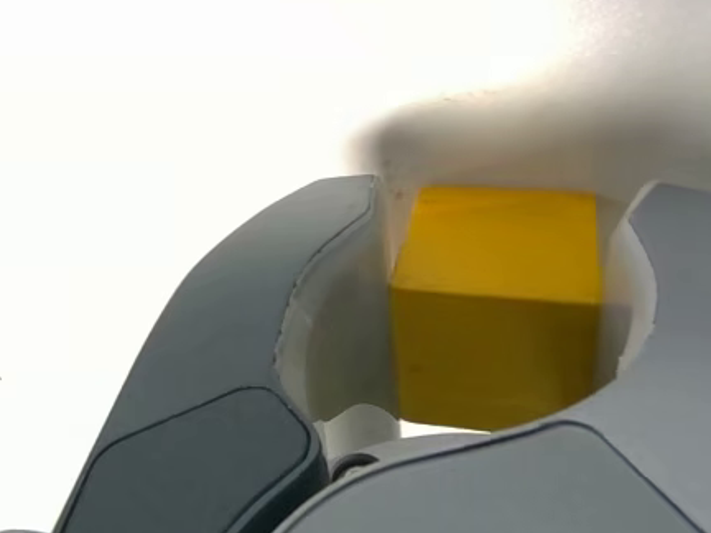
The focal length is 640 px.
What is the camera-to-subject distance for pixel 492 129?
0.139m

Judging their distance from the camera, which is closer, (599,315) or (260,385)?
(260,385)

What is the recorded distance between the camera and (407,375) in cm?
12.9

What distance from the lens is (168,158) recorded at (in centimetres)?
16.7

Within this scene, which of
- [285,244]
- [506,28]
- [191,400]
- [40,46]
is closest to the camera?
[191,400]

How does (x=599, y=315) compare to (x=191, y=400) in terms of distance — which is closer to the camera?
(x=191, y=400)

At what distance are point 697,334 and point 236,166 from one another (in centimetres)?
12.0

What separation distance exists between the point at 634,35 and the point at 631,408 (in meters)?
0.085

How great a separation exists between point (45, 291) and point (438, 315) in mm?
151

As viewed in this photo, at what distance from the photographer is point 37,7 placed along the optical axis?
0.149 meters

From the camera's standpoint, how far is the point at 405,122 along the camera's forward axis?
14.4cm

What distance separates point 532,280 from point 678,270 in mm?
39

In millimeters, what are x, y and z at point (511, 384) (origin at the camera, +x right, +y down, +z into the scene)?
(30, 23, 124)

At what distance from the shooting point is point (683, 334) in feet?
0.233

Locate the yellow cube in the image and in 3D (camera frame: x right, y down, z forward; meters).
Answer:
[497, 306], at (0.026, 0.007, 0.117)

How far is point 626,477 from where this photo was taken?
0.058 metres

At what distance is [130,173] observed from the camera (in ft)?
0.570

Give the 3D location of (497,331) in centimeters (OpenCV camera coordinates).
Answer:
(2.6, 1.2, 11.9)
